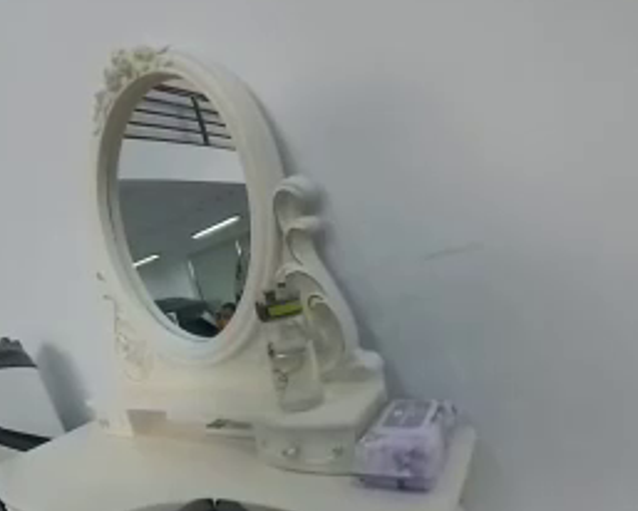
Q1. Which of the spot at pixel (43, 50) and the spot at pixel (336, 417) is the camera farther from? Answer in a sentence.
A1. The spot at pixel (43, 50) is deeper.

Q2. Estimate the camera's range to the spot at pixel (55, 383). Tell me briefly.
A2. Somewhere near 118 centimetres.

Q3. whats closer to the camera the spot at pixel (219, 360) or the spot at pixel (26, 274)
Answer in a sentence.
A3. That would be the spot at pixel (219, 360).

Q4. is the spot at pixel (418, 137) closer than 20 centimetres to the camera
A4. no

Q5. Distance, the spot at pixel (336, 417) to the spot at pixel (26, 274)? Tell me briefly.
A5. 137 centimetres

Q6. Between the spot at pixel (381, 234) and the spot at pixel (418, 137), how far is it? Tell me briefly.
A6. About 15 centimetres, straight-line.

